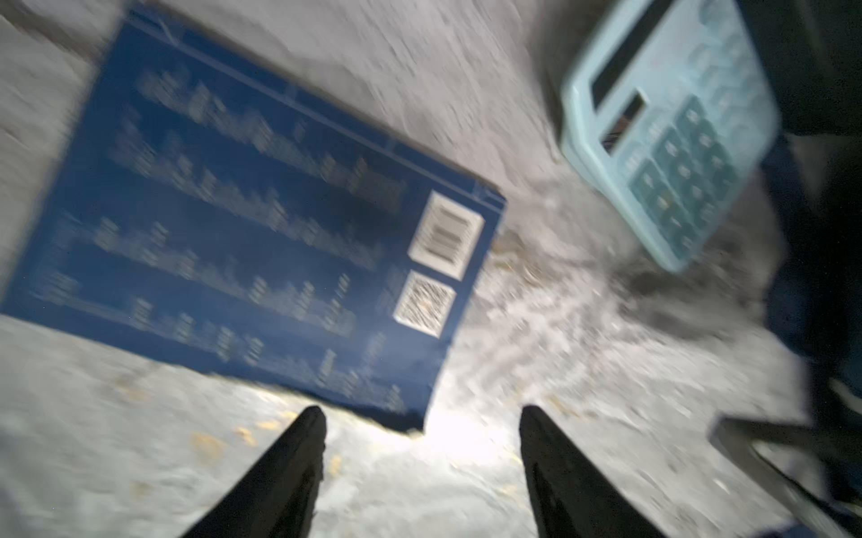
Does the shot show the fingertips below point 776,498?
No.
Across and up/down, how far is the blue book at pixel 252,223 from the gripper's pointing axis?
In the tool frame, pointing the fingers straight at the blue book at pixel 252,223 calls for a shift of 8.3 cm left and 3.8 cm up.
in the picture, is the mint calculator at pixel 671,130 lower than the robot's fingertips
No.
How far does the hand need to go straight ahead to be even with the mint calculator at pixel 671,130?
Around 10.8 cm forward.
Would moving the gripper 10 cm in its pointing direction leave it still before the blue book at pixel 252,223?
no
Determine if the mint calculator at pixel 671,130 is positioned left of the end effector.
no
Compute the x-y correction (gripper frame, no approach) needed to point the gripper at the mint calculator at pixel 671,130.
Move the gripper 12.9 cm right and 7.4 cm up.
